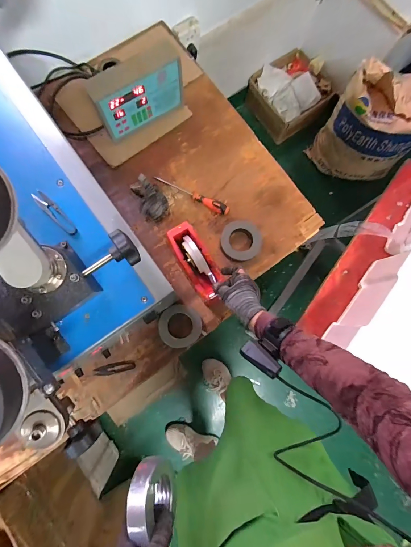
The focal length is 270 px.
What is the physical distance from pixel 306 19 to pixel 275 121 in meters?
0.41

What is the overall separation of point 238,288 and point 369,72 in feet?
3.12

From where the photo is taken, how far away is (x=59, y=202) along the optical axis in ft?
1.58

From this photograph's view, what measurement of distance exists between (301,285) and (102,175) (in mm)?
1027

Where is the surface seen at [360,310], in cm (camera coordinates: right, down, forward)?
(35.0, 8.4, 60.8)

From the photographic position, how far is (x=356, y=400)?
353 millimetres

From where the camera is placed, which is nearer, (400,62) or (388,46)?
(388,46)

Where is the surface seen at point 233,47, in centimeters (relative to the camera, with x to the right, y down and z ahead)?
(12.2, -99.6, 118.3)

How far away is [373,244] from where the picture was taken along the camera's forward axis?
0.70 meters

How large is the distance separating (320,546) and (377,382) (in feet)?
0.61

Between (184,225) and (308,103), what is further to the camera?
(308,103)

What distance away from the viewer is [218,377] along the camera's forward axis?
3.905ft

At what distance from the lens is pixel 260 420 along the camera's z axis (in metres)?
0.57

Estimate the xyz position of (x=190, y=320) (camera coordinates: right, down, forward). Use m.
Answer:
(-0.037, 0.115, 0.661)

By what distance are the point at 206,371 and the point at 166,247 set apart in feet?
2.56

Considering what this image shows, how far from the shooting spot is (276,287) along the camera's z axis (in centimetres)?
134.1

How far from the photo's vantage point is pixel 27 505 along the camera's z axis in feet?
2.21

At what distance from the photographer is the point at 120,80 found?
2.133ft

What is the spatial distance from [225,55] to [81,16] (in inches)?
28.78

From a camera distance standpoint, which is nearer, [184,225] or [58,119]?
[184,225]

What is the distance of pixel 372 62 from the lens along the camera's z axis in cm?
90.4

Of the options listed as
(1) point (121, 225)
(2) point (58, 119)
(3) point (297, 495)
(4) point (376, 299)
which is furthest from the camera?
(2) point (58, 119)

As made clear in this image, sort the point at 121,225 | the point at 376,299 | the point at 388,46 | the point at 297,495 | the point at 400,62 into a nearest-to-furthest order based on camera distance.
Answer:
the point at 297,495 < the point at 121,225 < the point at 376,299 < the point at 388,46 < the point at 400,62
